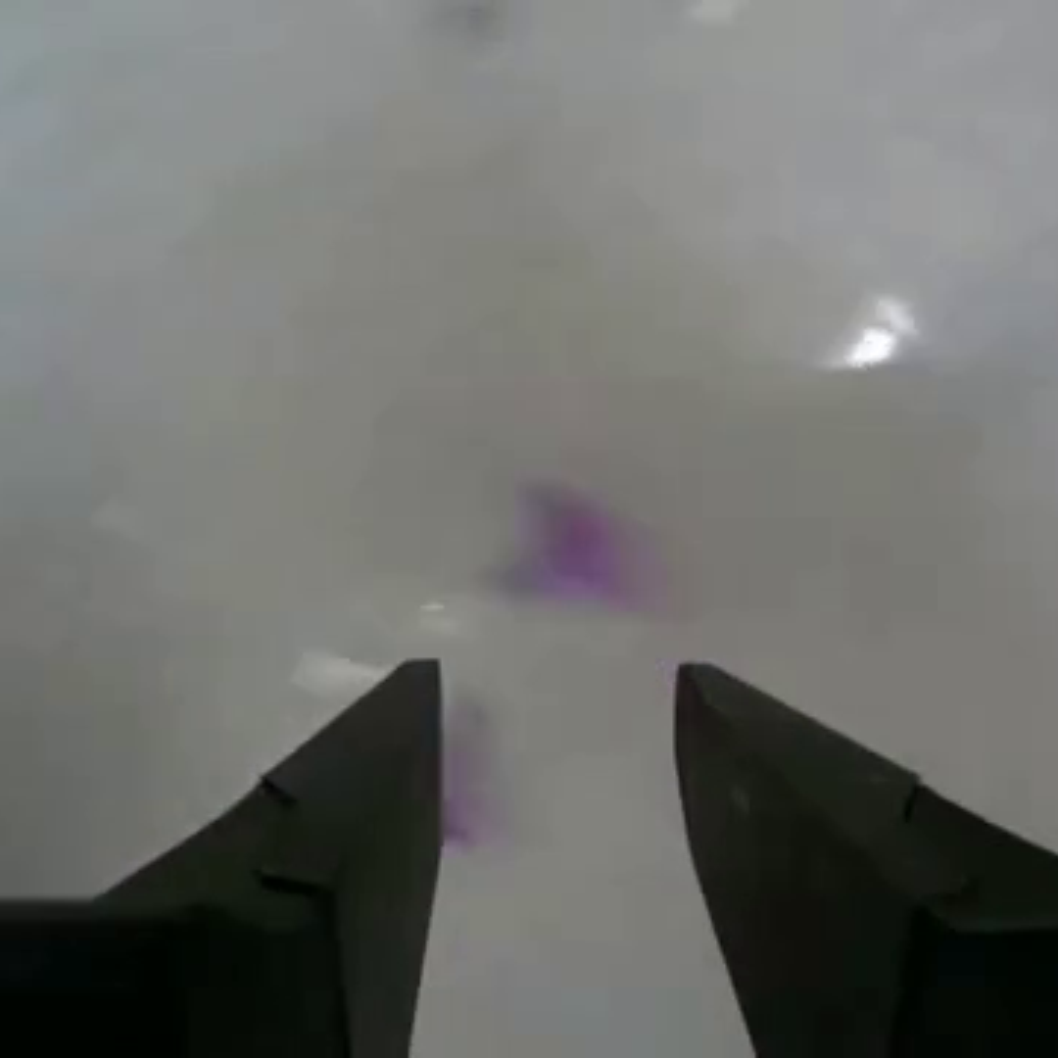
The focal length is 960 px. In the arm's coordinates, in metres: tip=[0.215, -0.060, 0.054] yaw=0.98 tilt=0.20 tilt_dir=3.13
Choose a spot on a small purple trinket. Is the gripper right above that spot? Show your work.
Small purple trinket: pixel (574, 551)
Going straight down, the gripper lands at: (572, 580)
Gap right in the image: about 0.000 m
Gap up in the image: about 0.006 m
Image right, in the arm's axes = (cos(yaw), sin(yaw)) = (cos(0.98), sin(0.98)) = (0.557, 0.830)
Image up, in the arm's axes = (-sin(yaw), cos(yaw)) = (-0.830, 0.557)
Move = gap right * image right + gap up * image up = 0.000 * (0.557, 0.830) + 0.006 * (-0.830, 0.557) = (-0.005, 0.003) m
Goal = tip + move = (0.215, -0.060) + (-0.005, 0.003) = (0.210, -0.057) m
Length of the move = sqrt((-0.005)^2 + 0.003^2) = 0.006 m
Lined up (within 0.02 m)? 0.006 < 0.02, so yes
